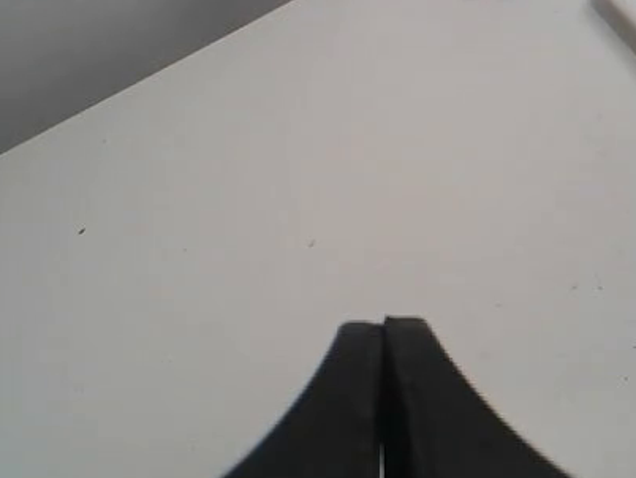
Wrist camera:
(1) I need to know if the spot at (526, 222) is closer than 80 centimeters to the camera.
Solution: Yes.
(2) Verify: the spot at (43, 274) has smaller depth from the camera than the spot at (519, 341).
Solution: No.
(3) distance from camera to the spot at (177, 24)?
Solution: Around 66.2 centimeters.
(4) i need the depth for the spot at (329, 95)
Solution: Roughly 49.7 centimeters.
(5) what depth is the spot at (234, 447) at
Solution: The camera is 34.2 centimeters from the spot at (234, 447).
